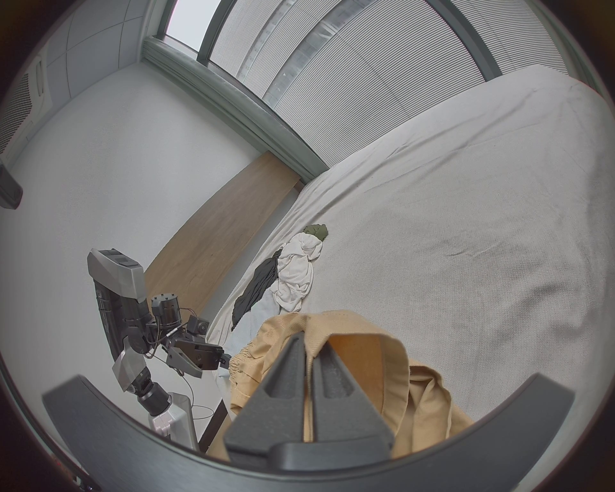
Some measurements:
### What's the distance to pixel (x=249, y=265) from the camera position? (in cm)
106.5 cm.

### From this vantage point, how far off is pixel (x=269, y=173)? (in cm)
127.5 cm.

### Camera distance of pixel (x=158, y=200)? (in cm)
82.2 cm.

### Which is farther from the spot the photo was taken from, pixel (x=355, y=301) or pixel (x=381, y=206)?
Pixel (x=381, y=206).

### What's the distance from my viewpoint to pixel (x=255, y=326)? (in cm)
45.6 cm.

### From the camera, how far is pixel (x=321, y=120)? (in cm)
106.5 cm.

